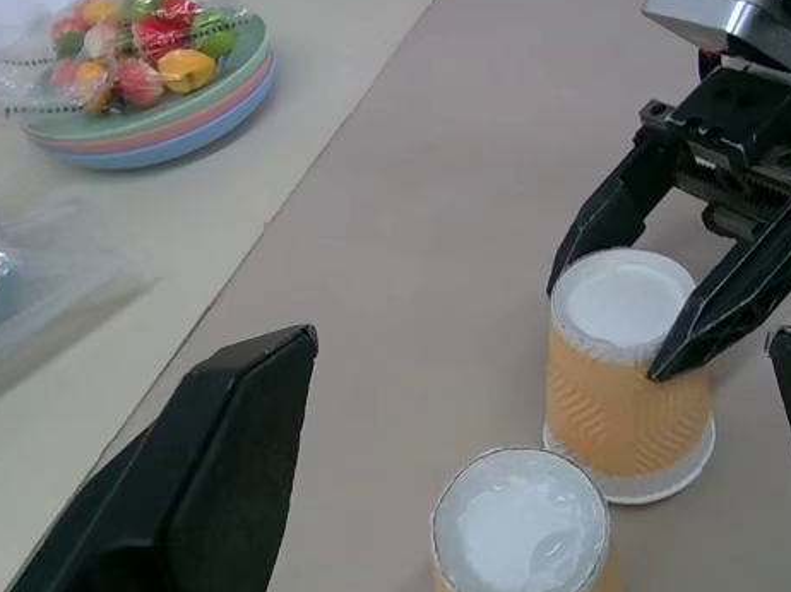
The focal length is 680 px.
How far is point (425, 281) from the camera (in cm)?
37.2
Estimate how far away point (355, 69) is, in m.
0.54
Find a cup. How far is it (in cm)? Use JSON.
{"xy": [641, 433], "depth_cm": 24.4}
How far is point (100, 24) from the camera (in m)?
0.49
